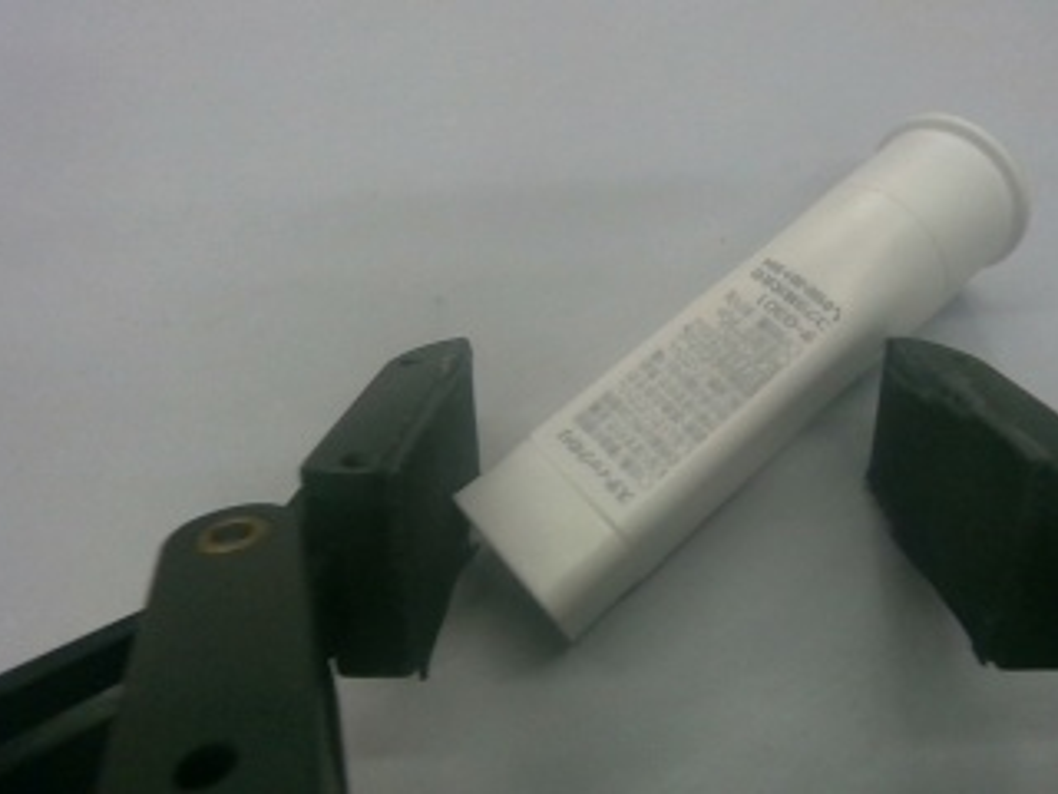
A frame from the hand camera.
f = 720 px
width (the white tube at (619, 471))	0.02m
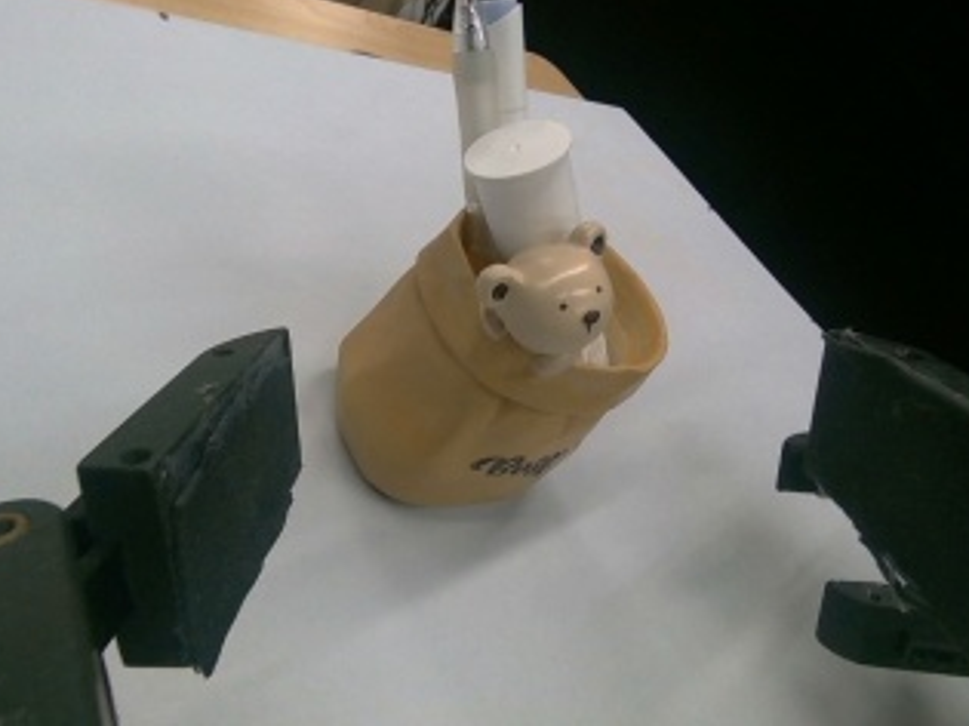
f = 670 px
width (the bear at (542, 293))	0.03m
